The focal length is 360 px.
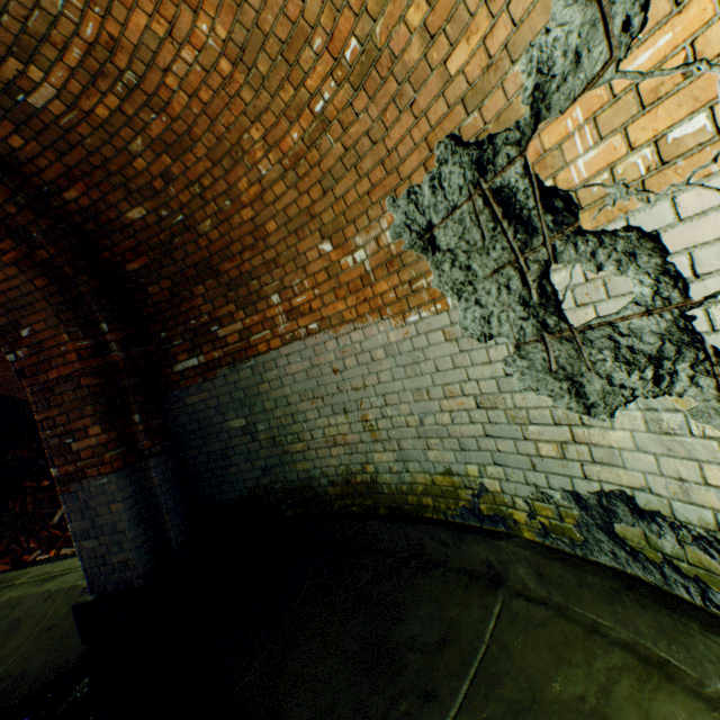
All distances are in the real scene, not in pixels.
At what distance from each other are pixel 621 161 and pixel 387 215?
4.47 feet

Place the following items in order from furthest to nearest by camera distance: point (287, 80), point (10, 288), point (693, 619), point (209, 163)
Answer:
1. point (10, 288)
2. point (209, 163)
3. point (287, 80)
4. point (693, 619)

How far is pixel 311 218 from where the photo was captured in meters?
2.81

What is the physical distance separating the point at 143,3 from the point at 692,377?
11.2 ft

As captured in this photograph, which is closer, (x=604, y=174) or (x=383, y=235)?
(x=604, y=174)

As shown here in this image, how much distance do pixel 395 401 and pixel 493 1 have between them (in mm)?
2225

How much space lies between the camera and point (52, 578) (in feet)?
14.8

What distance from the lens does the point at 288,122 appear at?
2467mm

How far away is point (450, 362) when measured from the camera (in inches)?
92.0

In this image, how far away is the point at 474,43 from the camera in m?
1.55

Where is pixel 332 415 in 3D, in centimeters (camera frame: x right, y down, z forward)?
(-25, 50, 324)

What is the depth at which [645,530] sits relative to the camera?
158cm

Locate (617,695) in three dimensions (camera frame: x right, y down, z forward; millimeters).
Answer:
(1078, 1408, 1510)

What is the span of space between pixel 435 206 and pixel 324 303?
4.11ft

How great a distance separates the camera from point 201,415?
388 cm

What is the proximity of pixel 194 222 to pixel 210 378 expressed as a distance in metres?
1.53

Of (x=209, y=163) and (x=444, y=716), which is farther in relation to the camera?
(x=209, y=163)

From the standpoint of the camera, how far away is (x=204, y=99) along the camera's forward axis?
255 centimetres

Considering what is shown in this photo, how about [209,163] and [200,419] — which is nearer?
[209,163]

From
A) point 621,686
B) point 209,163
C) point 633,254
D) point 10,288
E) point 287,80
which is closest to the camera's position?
point 633,254

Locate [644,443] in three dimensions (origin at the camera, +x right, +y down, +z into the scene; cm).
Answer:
(116, 34, 147)

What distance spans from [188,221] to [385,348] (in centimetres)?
219

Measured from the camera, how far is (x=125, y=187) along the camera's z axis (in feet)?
10.4
